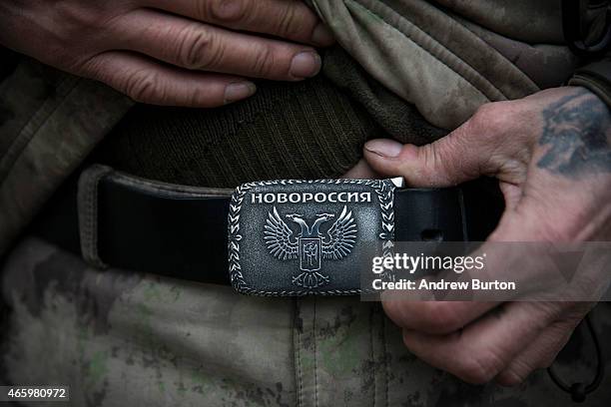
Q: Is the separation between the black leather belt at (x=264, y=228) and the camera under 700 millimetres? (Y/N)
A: Y
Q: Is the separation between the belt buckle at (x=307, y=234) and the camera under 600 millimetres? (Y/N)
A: Y
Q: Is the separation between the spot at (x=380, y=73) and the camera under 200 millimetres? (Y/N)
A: N
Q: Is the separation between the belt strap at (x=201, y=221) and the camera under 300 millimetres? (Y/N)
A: N
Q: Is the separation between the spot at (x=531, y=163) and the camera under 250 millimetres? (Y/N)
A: N
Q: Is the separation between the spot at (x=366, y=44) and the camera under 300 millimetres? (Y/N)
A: N
